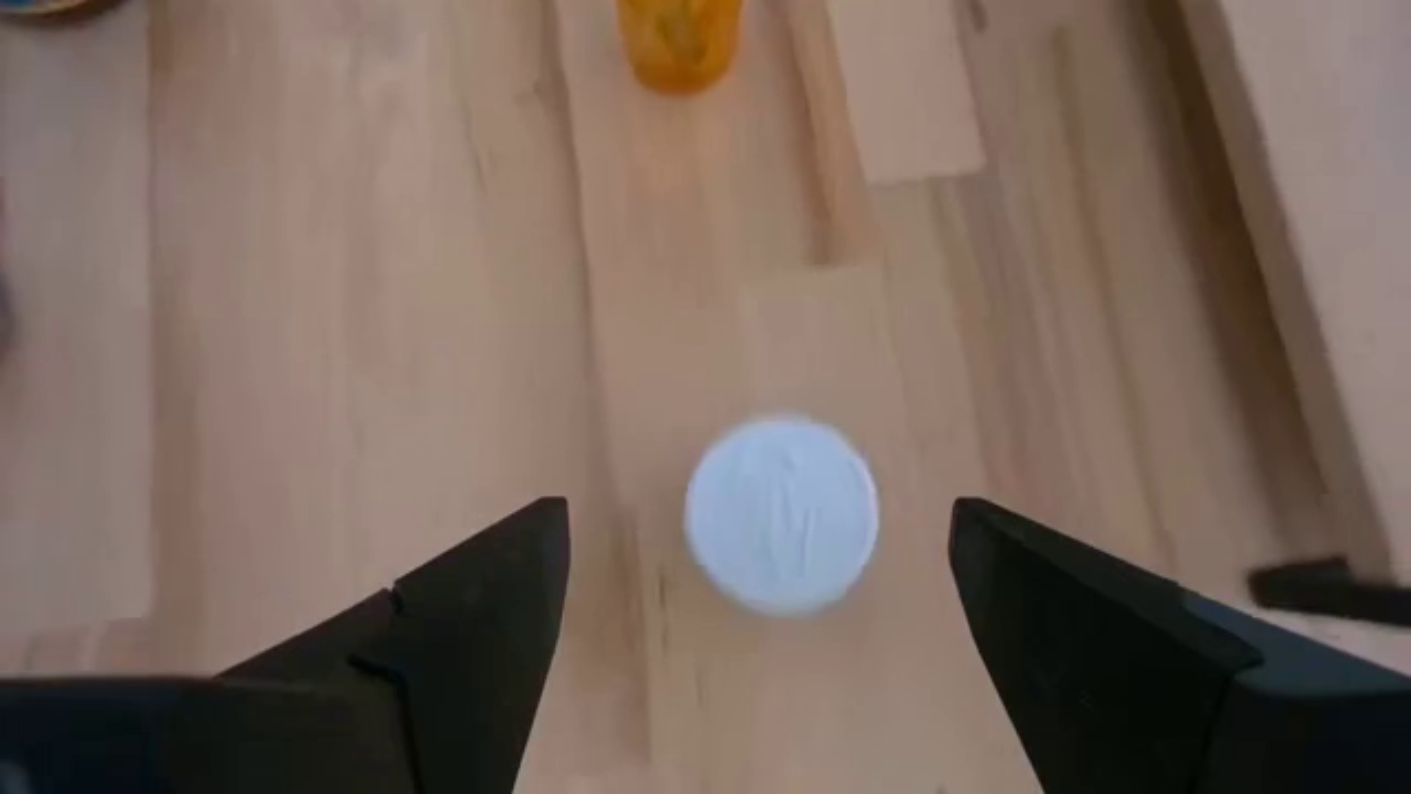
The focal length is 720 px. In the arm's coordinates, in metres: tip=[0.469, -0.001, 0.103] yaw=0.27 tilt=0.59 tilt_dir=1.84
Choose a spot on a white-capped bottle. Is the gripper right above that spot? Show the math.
White-capped bottle: at (781, 514)
Where the gripper would land: (753, 533)
Offset right in the image ≈ 0.005 m
Offset up in the image ≈ 0.004 m
Image right, in the arm's axes = (cos(yaw), sin(yaw)) = (cos(0.27), sin(0.27)) = (0.964, 0.267)
Image up, in the arm's axes = (-sin(yaw), cos(yaw)) = (-0.267, 0.964)
Move = offset right × image right + offset up × image up = 0.005 × (0.964, 0.267) + 0.004 × (-0.267, 0.964) = (0.004, 0.005) m
Target = tip + move = (0.469, -0.001) + (0.004, 0.005) = (0.473, 0.004) m
Distance to move = √(0.004² + 0.005²) = 0.006 m
Lined up (within 0.02 m)? 0.006 < 0.02, so yes
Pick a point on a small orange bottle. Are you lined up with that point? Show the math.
Small orange bottle: at (677, 40)
Where the gripper would land: (753, 533)
Offset right in the image ≈ -0.017 m
Offset up in the image ≈ 0.147 m
Image right, in the arm's axes = (cos(yaw), sin(yaw)) = (cos(0.27), sin(0.27)) = (0.964, 0.267)
Image up, in the arm's axes = (-sin(yaw), cos(yaw)) = (-0.267, 0.964)
Move = offset right × image right + offset up × image up = -0.017 × (0.964, 0.267) + 0.147 × (-0.267, 0.964) = (-0.056, 0.137) m
Target = tip + move = (0.469, -0.001) + (-0.056, 0.137) = (0.413, 0.136) m
Distance to move = √((-0.056)² + 0.137²) = 0.148 m
Lined up (within 0.02 m)? 0.148 ≥ 0.02, so no
